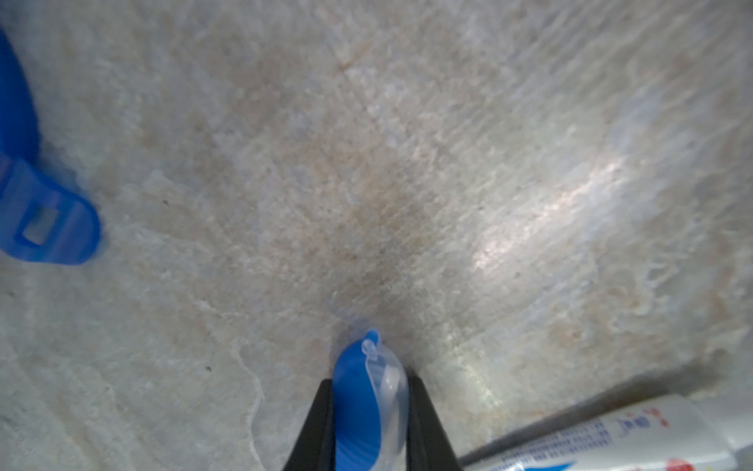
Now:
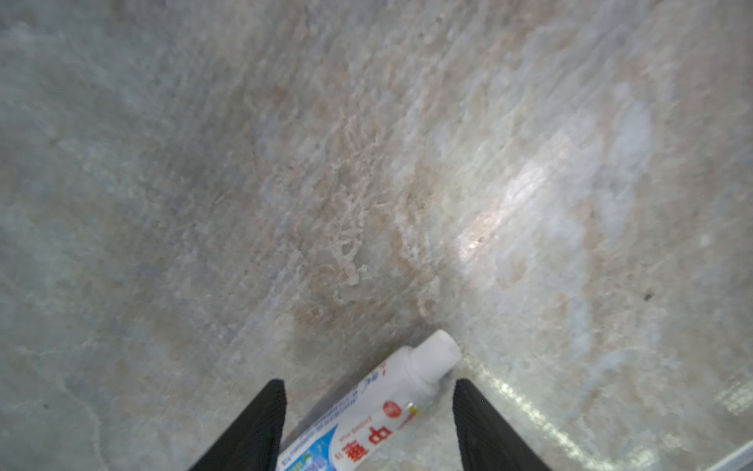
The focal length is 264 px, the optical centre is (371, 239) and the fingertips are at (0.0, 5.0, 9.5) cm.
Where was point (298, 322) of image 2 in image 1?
[548, 344]
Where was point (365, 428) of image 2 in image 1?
out of view
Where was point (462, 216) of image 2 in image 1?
out of view
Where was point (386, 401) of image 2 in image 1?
[672, 457]
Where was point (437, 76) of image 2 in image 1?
out of view
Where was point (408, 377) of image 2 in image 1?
[715, 441]
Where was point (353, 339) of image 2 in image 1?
[606, 372]
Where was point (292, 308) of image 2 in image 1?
[551, 325]
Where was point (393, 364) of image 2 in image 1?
[679, 418]
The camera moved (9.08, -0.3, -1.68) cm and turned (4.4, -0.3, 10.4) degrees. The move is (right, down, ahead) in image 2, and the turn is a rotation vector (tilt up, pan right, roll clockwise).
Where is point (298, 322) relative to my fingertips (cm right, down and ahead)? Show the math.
Match in image 1: (548, 344)
Lens distortion: small
Without the rotation = (548, 344) rotated by (-4.4, 0.3, -10.4) degrees = (574, 333)
Disparity in x = 574 - 298 = 276 px
Pixels from centre = 574 - 371 = 203 px
Depth = (focal length * move right - pixels from centre * move ahead) / disparity = (264 * 9.08 - 203 * (-1.68)) / 276 = (2397.12 - (-341.04)) / 276 = 2738.16 / 276 = 9.9 cm
Right of the camera ≈ -2.7 cm
Down from the camera ≈ 2.9 cm
From the fingertips = (right, down, depth) - fingertips = (-2.7, 2.9, 9.9) - (0.0, 5.0, 9.5) = (-2.7, -2.1, 0.4) cm
Between the fingers? maybe
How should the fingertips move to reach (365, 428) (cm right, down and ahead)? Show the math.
Match in image 1: out of view, so can't triangulate
Depth by eye ≈ 9.2 cm
Right of the camera ≈ -0.2 cm
Down from the camera ≈ 6.2 cm
From the fingertips = (right, down, depth) - fingertips = (-0.2, 6.2, 9.2) - (0.0, 5.0, 9.5) = (-0.2, 1.2, -0.3) cm
Between the fingers? yes
